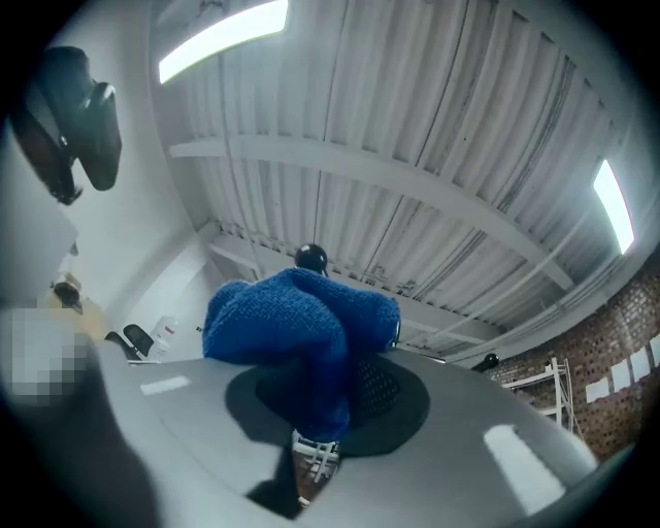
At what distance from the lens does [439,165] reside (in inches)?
36.93

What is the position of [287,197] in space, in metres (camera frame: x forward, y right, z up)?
(1.618, -0.501, 0.714)

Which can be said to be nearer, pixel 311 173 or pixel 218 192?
pixel 311 173

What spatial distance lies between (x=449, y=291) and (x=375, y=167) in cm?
185.7

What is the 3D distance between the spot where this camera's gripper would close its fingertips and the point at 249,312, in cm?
5.9

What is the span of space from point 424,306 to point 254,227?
2.798 meters

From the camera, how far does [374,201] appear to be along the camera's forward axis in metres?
1.351

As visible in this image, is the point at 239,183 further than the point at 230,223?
No

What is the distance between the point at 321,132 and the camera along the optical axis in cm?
104.5

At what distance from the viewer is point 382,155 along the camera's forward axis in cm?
103.7

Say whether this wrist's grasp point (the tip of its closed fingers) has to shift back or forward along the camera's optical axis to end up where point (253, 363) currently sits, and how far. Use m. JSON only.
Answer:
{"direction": "back", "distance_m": 0.041}

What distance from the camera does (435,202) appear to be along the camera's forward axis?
35.91 inches

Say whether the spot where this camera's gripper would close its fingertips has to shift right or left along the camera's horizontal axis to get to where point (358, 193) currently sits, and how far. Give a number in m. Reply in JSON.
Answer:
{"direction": "right", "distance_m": 0.243}

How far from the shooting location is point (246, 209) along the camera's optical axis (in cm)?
193.6

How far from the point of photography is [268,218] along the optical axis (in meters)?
1.932

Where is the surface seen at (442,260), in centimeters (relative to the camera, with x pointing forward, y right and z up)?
(151.3, 121.8, 1.7)

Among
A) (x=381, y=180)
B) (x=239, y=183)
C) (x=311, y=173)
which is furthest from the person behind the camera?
(x=239, y=183)

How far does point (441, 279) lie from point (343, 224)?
139.4cm

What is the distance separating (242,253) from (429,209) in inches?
100.91

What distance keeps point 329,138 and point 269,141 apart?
1.539 feet

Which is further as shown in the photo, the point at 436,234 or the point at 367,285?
the point at 367,285

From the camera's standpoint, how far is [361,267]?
6.656 feet

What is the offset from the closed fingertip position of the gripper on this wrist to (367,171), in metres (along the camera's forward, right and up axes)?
(0.826, 0.239, 0.648)

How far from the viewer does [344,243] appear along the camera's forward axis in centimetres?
183.9

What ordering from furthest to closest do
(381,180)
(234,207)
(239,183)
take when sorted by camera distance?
(234,207) > (239,183) > (381,180)

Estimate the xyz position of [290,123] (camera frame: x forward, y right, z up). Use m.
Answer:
(1.037, -0.356, 1.172)

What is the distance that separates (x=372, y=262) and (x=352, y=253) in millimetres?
281
